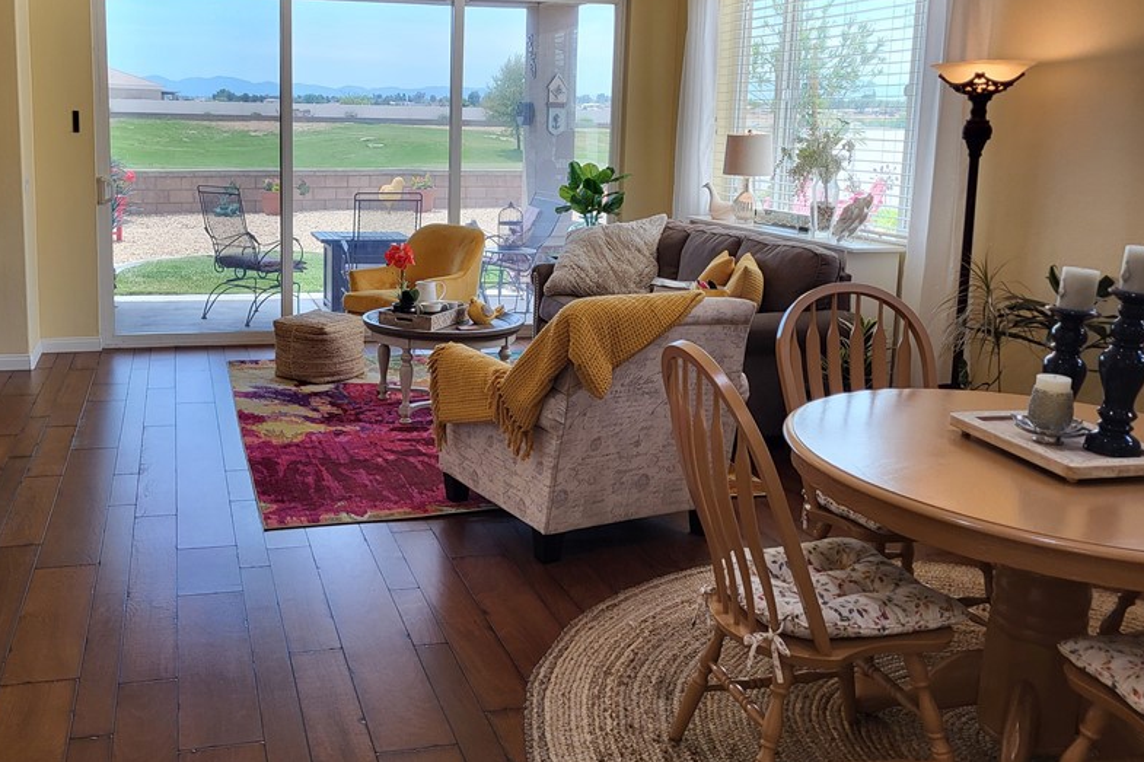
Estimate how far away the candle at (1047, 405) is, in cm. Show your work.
Edge pixels: (1050, 373), (1050, 436)
Real size ≈ 14.2 cm
Apparent size = 436 - 373 = 63 px
Focal length ≈ 1120 px
Distance = focal length × real size / apparent size = 1120 × 14.2 / 63 = 252.4 cm
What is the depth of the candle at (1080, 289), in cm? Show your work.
Edge pixels: (1082, 267), (1075, 312)
Real size ≈ 11.2 cm
Apparent size = √((1082 - 1075)² + (312 - 267)²) = 46 px
Distance = focal length × real size / apparent size = 1120 × 11.2 / 46 = 272.7 cm
